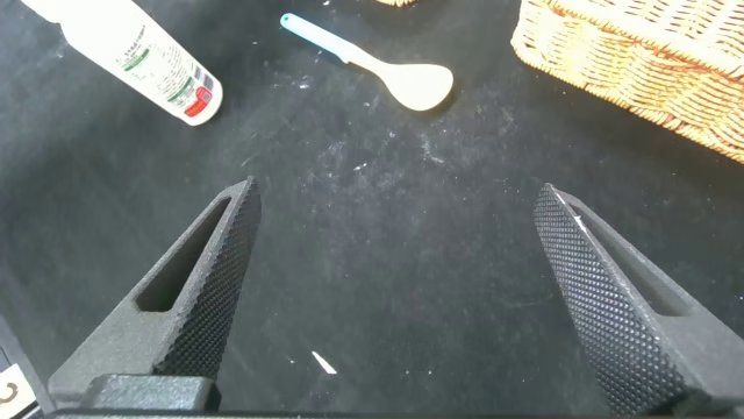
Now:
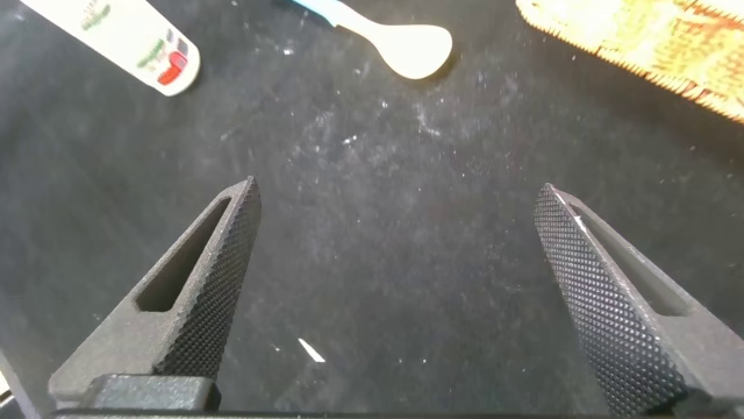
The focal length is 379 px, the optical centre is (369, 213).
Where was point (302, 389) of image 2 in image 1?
[315, 399]
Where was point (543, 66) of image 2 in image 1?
[536, 100]
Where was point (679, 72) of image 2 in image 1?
[658, 106]
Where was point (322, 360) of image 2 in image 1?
[334, 372]
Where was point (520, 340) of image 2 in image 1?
[519, 352]
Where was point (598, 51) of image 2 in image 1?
[585, 87]
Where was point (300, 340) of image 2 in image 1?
[313, 353]
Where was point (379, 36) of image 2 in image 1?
[387, 73]
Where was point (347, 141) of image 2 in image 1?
[357, 168]
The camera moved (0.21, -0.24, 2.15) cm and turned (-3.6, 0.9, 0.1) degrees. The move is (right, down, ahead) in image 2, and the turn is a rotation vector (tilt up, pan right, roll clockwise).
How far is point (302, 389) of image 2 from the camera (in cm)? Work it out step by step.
In image 1: (315, 399)
Lens distortion: small
With the camera's turn undone = (315, 399) rotated by (3.6, -0.9, -0.1) degrees = (311, 371)
Shift in y = 371 - 389 = -18 px
Pixels from centre = 371 - 213 = 158 px
Depth = (focal length * move down - pixels from centre * move ahead) / shift = (379 * (-0.24) - 158 * 2.15) / (-18) = (-90.96 - 339.7) / (-18) = -430.66 / (-18) = 23.9 cm
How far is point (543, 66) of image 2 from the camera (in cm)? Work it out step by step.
In image 1: (536, 100)
Lens distortion: small
With the camera's turn undone = (536, 100) rotated by (3.6, -0.9, -0.1) degrees = (532, 74)
Shift in x = 532 - 543 = -11 px
Pixels from centre = 532 - 369 = 163 px
Depth = (focal length * move right - pixels from centre * move ahead) / shift = (379 * 0.21 - 163 * 2.15) / (-11) = (79.59 - 350.45) / (-11) = -270.86 / (-11) = 24.6 cm
